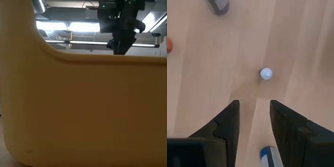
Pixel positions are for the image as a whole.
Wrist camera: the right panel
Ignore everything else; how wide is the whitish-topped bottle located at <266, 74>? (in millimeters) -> about 20 millimeters
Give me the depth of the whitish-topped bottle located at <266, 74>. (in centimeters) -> about 22.8 centimeters
